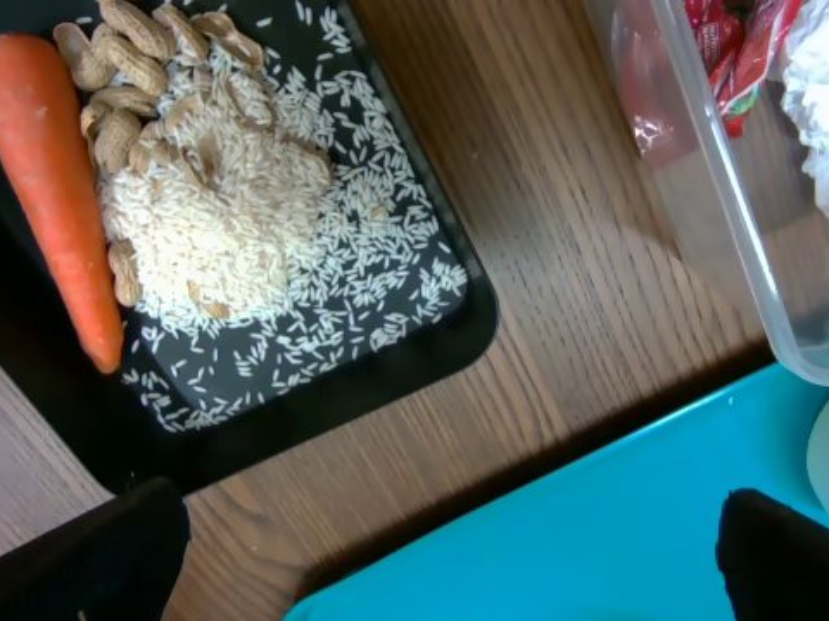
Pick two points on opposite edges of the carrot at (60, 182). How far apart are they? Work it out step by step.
Physical size: about 12.1 cm
Opposite edges: (2, 35), (122, 336)
Apparent size = sqrt((122 - 2)^2 + (336 - 35)^2) = 324 px
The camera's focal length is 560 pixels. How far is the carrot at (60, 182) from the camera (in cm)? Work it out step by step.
Distance = focal length * physical size / apparent size = 560 * 12.1 / 324 = 20.9 cm
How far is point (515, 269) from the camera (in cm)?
25.6
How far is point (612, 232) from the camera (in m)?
0.252
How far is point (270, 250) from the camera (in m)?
0.238
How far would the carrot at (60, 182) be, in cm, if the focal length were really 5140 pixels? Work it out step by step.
Distance = focal length * physical size / apparent size = 5140 * 12.1 / 324 = 192.0 cm
